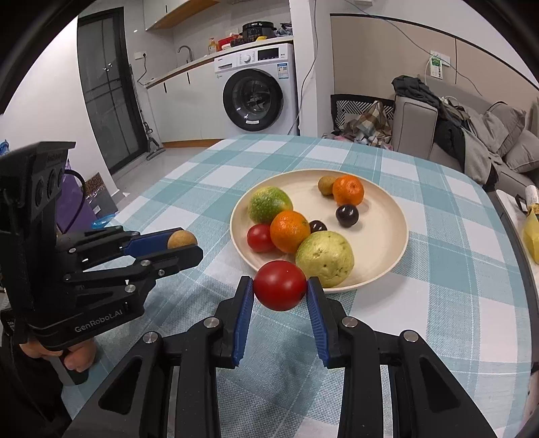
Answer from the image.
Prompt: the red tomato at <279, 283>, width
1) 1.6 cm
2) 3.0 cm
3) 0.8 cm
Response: 2

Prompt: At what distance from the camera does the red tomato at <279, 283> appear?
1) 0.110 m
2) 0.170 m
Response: 1

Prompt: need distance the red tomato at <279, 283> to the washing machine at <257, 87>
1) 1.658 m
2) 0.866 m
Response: 1

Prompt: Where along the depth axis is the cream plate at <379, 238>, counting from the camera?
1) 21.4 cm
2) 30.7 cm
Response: 1

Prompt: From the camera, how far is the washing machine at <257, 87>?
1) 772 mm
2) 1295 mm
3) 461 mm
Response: 2

